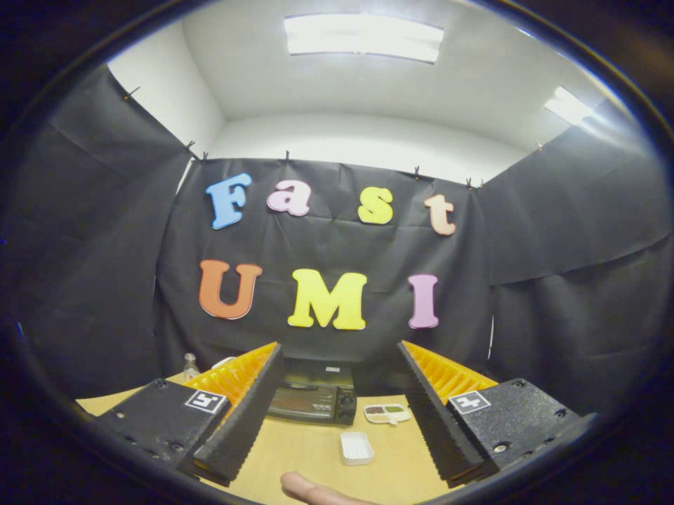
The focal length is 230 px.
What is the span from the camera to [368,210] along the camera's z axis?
1207 millimetres

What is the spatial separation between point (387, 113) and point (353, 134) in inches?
23.19

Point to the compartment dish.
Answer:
(387,413)

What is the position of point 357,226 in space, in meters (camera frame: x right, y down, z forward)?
(0.104, -0.158, 1.177)

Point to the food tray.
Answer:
(357, 447)

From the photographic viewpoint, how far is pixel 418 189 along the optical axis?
1.295 metres

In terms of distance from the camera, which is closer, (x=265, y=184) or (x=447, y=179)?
(x=265, y=184)

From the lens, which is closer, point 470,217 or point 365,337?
point 365,337

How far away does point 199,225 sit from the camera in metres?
1.079

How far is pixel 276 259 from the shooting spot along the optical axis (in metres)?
1.074

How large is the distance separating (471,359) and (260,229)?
1363mm

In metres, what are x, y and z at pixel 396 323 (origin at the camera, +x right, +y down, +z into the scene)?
(0.277, 0.384, 0.988)

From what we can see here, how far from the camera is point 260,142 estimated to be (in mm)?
1861

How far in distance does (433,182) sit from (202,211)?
4.718 feet

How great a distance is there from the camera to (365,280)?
3.541ft

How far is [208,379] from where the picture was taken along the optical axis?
81 mm

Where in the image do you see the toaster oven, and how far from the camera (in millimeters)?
(313, 398), 525 millimeters

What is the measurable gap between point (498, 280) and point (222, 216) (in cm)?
154.7

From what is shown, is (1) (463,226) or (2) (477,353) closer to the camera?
(2) (477,353)

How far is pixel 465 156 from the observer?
186.1 cm
